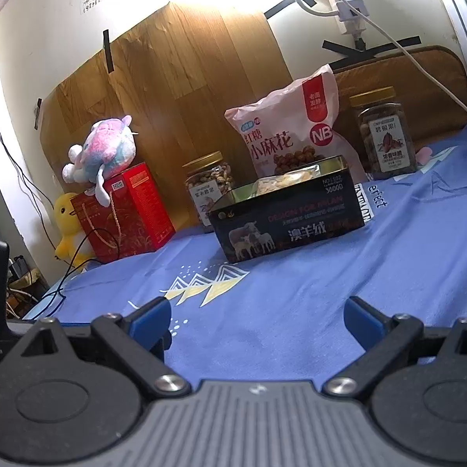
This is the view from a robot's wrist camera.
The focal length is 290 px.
After a pan to centre the box at (x=312, y=203) that goes twice as far as needed, on which side of centre does the box at (x=312, y=203) end up, left or right?
[A] right
[B] left
B
Which way should I slide the picture under the crop box to centre the box at (x=312, y=203), left or right?
[A] left
[B] right
A
